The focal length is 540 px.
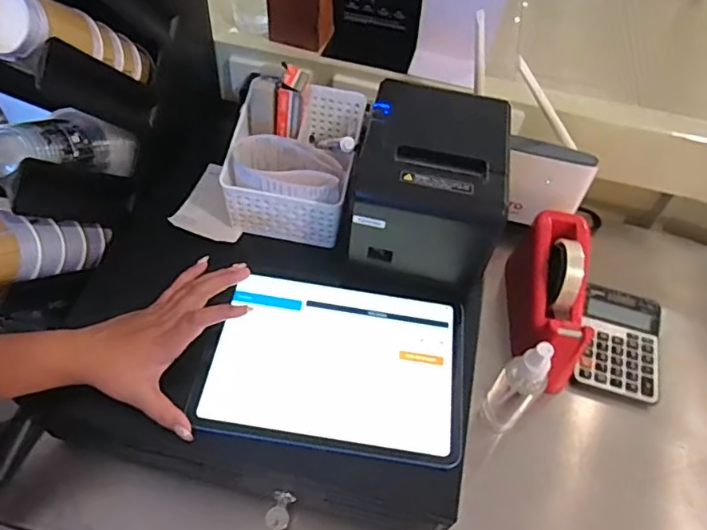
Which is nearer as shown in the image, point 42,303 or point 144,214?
point 42,303

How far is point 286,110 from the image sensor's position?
1.941 ft

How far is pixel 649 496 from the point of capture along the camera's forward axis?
1.14 m

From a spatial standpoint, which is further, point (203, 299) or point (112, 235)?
point (112, 235)

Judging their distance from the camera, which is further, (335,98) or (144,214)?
(144,214)

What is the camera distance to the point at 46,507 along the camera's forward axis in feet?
1.79

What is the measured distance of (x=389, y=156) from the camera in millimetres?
505

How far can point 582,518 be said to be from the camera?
1.25 meters

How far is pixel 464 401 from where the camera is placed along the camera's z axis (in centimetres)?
50.4

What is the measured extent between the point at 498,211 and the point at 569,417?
924mm

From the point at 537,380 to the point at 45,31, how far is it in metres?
0.55

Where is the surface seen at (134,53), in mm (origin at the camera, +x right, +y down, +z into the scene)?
(-245, -237, 607)

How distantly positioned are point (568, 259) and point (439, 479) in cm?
29.8

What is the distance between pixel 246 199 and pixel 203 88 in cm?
32.6

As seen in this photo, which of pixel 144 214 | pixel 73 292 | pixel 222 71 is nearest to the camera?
pixel 73 292

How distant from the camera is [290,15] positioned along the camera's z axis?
28.61 inches

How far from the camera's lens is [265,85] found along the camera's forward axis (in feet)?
1.93

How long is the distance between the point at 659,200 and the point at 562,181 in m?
0.22

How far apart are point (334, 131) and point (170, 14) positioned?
238 millimetres

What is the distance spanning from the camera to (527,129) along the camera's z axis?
74.1cm

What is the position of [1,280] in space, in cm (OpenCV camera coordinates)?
(-32.0, 1.4, 49.2)

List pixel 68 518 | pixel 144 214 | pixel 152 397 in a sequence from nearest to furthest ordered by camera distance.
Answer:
pixel 152 397
pixel 68 518
pixel 144 214

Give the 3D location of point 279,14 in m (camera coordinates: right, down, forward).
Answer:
(-0.100, -0.338, 0.731)
